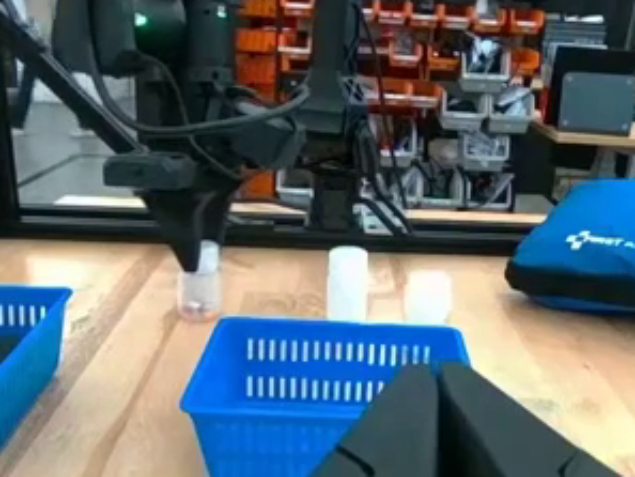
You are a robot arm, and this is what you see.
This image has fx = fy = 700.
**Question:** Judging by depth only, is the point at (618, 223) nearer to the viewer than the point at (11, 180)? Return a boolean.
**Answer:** true

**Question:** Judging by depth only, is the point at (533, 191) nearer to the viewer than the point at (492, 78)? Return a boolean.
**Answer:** false

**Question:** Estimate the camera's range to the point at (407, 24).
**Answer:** 2.24 metres

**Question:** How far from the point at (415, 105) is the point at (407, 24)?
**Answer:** 0.26 metres

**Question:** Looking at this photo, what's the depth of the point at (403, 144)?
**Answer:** 2.41 metres

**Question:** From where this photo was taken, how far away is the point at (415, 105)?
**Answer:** 2.31 metres

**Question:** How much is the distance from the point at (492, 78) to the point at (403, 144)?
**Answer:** 0.38 metres

